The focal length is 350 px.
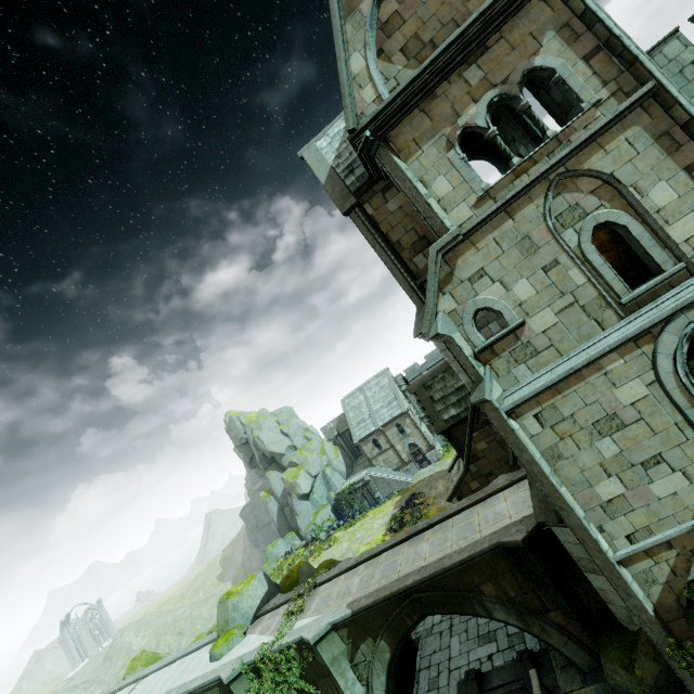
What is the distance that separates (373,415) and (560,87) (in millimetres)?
41861

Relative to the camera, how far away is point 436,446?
44.9 metres

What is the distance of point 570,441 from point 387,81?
11.1 m

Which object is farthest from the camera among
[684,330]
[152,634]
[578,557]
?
[152,634]

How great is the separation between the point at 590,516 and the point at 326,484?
1707 inches

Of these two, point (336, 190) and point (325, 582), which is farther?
point (325, 582)

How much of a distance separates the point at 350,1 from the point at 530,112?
6.01m

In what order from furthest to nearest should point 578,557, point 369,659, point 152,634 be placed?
1. point 152,634
2. point 369,659
3. point 578,557

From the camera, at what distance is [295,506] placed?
152 feet

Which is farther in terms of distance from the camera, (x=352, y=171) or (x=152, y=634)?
(x=152, y=634)

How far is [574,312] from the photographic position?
8.99m

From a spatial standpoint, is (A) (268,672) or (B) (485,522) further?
(A) (268,672)

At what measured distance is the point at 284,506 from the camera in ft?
168

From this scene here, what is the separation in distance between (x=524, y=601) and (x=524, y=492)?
3682 millimetres

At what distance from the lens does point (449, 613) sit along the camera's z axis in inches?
497

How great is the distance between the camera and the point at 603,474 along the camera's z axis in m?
8.84

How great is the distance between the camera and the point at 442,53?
9.15 m

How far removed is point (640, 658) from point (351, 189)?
16.8 meters

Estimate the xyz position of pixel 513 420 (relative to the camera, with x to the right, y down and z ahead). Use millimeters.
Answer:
(4486, 1973, 9352)

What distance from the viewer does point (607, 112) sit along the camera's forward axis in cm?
852

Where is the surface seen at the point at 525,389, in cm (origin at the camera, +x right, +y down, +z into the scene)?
(477, 115, 928)

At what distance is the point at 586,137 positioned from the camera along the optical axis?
855cm

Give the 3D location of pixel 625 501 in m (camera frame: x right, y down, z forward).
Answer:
(7.00, 3.89, 8.73)
